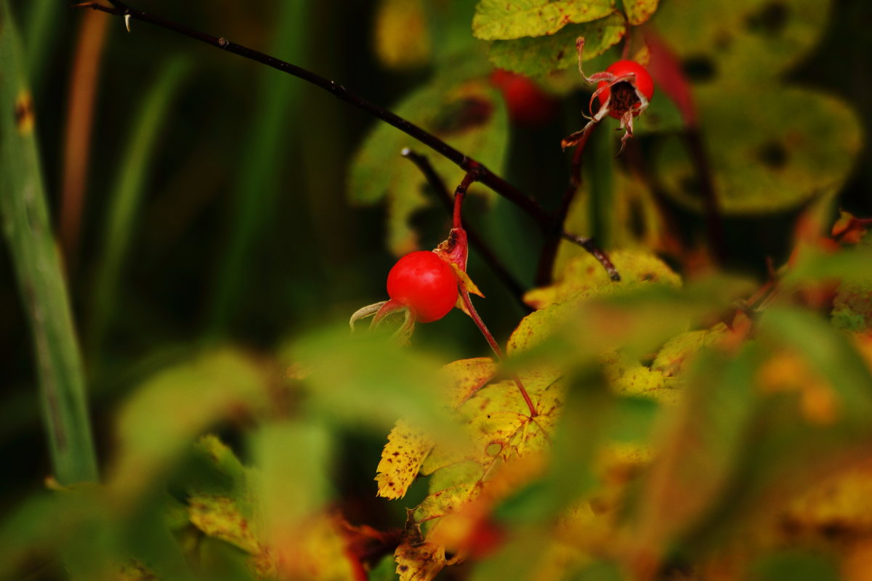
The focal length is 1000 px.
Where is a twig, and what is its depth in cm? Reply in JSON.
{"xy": [470, 232], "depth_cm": 19.6}
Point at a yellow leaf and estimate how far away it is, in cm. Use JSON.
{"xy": [401, 460], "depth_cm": 16.4}
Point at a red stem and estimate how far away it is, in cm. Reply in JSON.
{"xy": [495, 349], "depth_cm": 16.1}
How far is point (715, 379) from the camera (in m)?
0.121
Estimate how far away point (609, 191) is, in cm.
25.7
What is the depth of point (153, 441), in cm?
11.9
